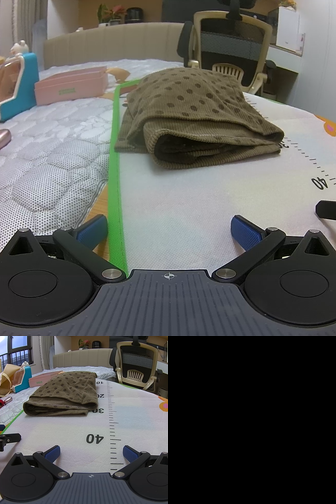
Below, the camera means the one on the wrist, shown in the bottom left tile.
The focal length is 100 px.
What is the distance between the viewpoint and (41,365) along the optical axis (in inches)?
87.07

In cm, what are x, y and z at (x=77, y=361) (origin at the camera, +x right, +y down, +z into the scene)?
(-13.3, -104.3, 147.6)

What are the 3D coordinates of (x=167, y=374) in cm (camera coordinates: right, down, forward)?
(111.9, -66.2, 83.7)

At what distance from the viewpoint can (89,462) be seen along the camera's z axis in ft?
0.439

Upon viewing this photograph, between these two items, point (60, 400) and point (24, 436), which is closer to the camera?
point (24, 436)

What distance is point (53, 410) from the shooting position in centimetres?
24.9

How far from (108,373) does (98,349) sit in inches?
27.44

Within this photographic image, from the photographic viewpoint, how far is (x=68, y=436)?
0.596 ft

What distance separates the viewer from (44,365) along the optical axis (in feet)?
7.282

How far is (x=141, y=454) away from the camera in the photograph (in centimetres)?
7.9

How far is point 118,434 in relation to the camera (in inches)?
6.86

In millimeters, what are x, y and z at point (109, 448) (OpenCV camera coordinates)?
(42, 47, 152)

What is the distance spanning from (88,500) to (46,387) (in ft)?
1.028

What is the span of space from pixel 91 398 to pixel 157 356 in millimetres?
952

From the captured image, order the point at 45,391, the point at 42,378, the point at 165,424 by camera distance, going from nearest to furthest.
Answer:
1. the point at 165,424
2. the point at 45,391
3. the point at 42,378

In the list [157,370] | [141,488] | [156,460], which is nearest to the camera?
[141,488]

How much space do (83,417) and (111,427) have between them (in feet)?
0.237

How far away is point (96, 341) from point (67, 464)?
2.145 meters

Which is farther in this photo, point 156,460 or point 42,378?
point 42,378

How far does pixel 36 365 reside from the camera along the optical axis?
2105 millimetres

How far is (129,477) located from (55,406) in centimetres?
22.8

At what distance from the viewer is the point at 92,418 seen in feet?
0.734
